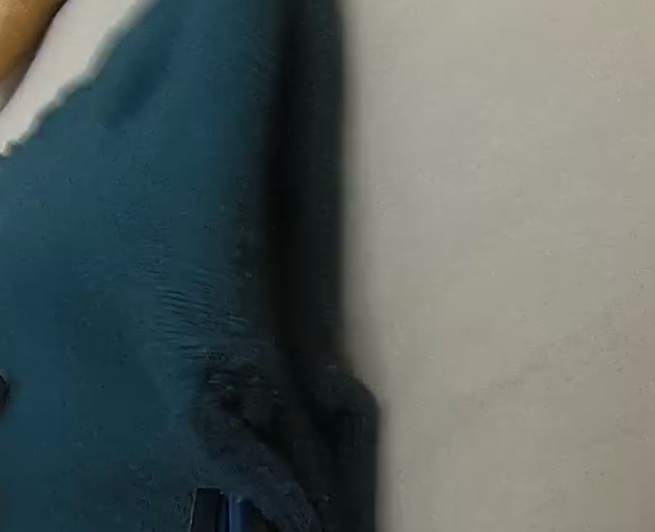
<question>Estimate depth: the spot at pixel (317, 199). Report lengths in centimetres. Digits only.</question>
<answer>14.4</answer>
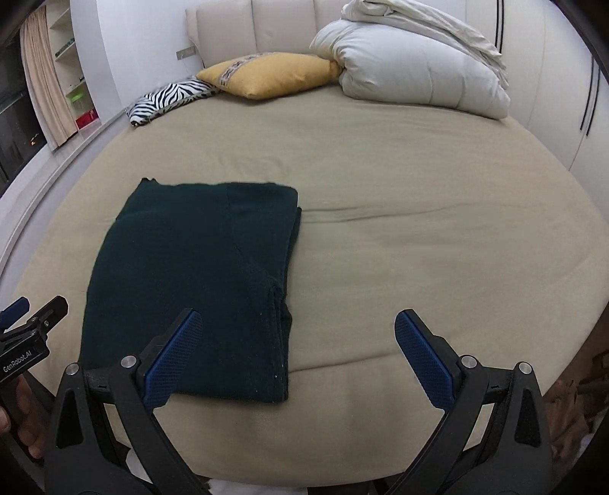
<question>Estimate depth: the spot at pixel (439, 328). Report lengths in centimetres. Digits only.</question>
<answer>18.6</answer>
